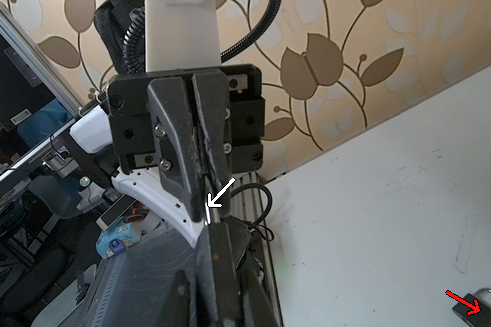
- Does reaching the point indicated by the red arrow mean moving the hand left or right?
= right
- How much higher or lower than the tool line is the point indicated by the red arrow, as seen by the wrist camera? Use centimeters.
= 24 down
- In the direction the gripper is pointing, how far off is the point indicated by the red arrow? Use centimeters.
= 13
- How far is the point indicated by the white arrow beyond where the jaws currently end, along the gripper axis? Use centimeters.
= 2
